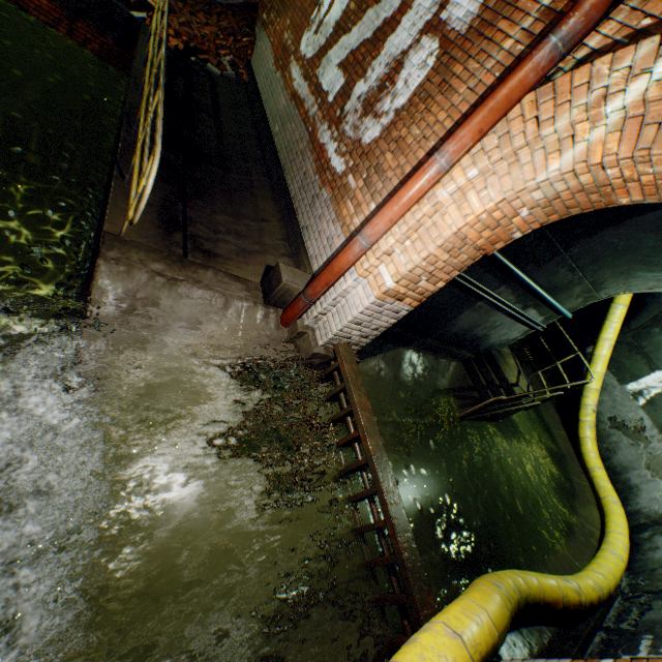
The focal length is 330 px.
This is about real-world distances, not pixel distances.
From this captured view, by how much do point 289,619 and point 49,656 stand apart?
1586 millimetres

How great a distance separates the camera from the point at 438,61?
3.61m

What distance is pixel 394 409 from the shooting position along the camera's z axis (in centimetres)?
532

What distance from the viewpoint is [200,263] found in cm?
382

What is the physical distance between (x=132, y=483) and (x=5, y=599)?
1.15 m

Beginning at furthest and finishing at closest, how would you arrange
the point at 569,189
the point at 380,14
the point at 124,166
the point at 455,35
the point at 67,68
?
the point at 67,68 → the point at 380,14 → the point at 124,166 → the point at 455,35 → the point at 569,189

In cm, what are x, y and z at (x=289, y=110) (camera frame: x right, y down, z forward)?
(-79, -415, 621)

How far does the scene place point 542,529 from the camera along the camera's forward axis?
624 centimetres

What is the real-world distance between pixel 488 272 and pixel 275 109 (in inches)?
209

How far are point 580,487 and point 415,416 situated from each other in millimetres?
6243

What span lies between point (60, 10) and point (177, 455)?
9.65 meters

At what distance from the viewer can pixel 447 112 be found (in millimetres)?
3363

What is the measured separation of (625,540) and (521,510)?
246cm

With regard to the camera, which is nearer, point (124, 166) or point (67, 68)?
point (124, 166)

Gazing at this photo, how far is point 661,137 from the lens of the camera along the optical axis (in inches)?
81.7

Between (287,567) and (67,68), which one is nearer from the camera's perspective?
(287,567)

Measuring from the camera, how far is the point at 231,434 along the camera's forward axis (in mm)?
3414

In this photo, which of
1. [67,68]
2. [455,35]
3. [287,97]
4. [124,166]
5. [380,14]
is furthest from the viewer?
[67,68]

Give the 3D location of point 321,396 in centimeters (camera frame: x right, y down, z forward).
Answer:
(-13, 87, 438)

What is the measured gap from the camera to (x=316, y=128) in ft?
17.4

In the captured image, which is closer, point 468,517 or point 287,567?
point 287,567

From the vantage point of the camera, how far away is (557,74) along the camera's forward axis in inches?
103

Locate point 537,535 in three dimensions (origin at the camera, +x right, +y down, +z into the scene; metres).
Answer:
(3.72, 3.69, 5.97)
